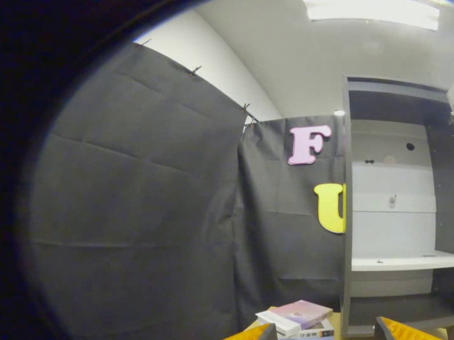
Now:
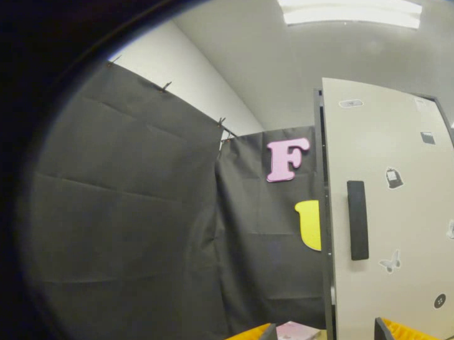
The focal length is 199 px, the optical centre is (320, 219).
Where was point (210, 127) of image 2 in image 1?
[235, 111]
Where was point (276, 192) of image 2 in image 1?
[296, 174]
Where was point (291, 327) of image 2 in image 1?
[302, 305]
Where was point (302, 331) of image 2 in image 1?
[314, 309]
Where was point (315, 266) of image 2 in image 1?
[330, 247]
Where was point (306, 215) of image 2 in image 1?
[324, 197]
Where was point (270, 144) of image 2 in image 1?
[293, 130]
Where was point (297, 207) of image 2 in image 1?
[317, 189]
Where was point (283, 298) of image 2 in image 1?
[295, 278]
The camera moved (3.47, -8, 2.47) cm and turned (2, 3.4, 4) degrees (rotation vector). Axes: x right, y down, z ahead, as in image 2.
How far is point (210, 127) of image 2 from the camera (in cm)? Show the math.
Same point in image 1: (235, 111)
Lens distortion: too large to triangulate
Depth by eye ≈ 121.7 cm
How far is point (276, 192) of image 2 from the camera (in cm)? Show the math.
Same point in image 1: (296, 174)
Lens distortion: too large to triangulate
Depth by eye ≈ 126.6 cm
